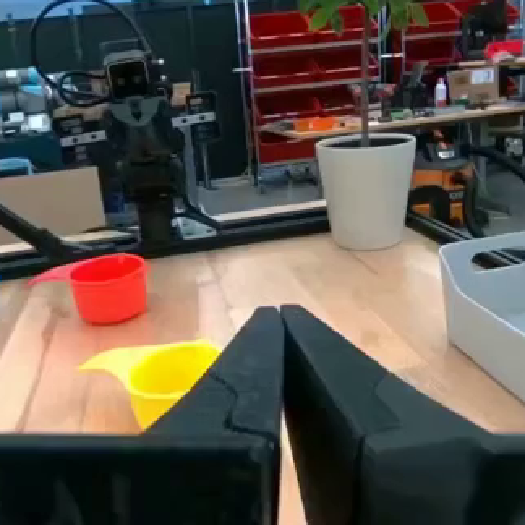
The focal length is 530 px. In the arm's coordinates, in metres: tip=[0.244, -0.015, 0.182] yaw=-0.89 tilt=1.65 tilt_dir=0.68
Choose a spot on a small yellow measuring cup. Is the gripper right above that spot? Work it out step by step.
Small yellow measuring cup: pixel (159, 370)
Going straight down, the gripper lands: below the picture
Error right in the picture ≈ -0.079 m
Error up in the picture ≈ 0.261 m
Picture right, in the arm's axes = (cos(yaw), sin(yaw)) = (cos(-0.89), sin(-0.89)) = (0.629, -0.777)
Picture up, in the arm's axes = (-sin(yaw), cos(yaw)) = (0.777, 0.629)
Move = error right · picture right + error up · picture up = -0.079 · (0.629, -0.777) + 0.261 · (0.777, 0.629) = (0.153, 0.226) m
Target = tip + move = (0.244, -0.015) + (0.153, 0.226) = (0.397, 0.211) m
Length of the move = √(0.153² + 0.226²) = 0.273 m
Lined up (within 0.02 m)? 0.273 ≥ 0.02, so no
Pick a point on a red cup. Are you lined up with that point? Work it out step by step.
Red cup: pixel (112, 292)
Going straight down, the gripper lands: below the picture
Error right in the picture ≈ -0.144 m
Error up in the picture ≈ 0.401 m
Picture right, in the arm's axes = (cos(yaw), sin(yaw)) = (cos(-0.89), sin(-0.89)) = (0.629, -0.777)
Picture up, in the arm's axes = (-sin(yaw), cos(yaw)) = (0.777, 0.629)
Move = error right · picture right + error up · picture up = -0.144 · (0.629, -0.777) + 0.401 · (0.777, 0.629) = (0.221, 0.364) m
Target = tip + move = (0.244, -0.015) + (0.221, 0.364) = (0.465, 0.349) m
Length of the move = √(0.221² + 0.364²) = 0.426 m
Lined up (within 0.02 m)? 0.426 ≥ 0.02, so no
